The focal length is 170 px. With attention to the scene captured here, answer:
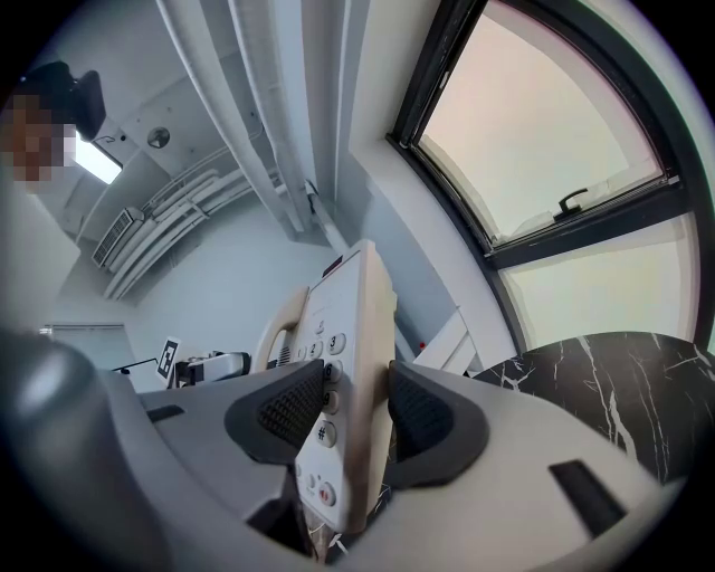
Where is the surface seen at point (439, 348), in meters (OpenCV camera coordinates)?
(0.297, 0.238, 0.554)

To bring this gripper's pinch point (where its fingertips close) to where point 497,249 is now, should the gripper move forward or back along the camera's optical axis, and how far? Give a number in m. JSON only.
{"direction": "forward", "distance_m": 0.569}

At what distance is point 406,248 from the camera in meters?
0.883

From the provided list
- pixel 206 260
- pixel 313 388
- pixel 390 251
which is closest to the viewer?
pixel 313 388

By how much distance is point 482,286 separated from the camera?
76.2 centimetres

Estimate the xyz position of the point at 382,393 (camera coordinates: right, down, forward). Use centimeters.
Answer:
(1.5, 6.7, 9.1)

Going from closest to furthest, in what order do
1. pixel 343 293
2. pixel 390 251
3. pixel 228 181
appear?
pixel 343 293 < pixel 390 251 < pixel 228 181

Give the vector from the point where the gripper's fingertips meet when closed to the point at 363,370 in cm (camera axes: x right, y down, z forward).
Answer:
(1.1, -0.4, -1.8)

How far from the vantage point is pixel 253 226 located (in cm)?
178.6

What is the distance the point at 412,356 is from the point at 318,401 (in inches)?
56.70

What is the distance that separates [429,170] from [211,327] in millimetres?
2455

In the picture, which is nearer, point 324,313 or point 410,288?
point 324,313

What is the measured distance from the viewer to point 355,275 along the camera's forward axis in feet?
0.373

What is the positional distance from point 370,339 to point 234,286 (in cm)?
208.2

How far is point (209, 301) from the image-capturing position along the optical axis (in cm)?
159.1

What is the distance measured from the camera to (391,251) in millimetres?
1084

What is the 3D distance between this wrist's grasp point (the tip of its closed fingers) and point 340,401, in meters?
0.026

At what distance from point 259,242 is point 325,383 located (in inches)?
81.25

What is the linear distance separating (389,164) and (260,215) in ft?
5.563

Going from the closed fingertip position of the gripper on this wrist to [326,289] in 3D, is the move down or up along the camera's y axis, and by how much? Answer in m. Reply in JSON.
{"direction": "up", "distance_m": 0.047}

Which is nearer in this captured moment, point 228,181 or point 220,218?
point 228,181

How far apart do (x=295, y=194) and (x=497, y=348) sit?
1.651 metres

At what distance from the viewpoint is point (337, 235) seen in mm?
1361

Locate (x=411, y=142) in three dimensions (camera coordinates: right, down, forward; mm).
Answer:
(293, -753, 737)

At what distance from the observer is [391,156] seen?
2.668 ft

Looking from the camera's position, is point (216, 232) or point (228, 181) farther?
point (216, 232)

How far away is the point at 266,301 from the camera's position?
1.673 m
